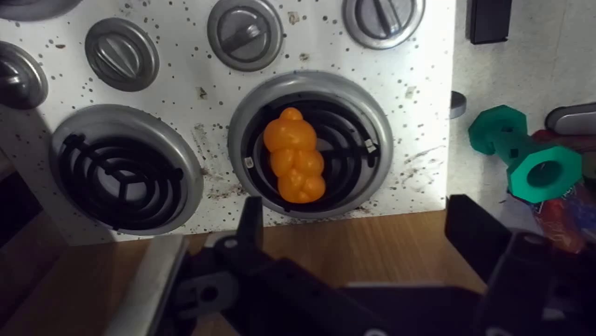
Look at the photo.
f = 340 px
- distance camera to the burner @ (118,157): 29.1 cm
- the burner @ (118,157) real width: 10.6 cm
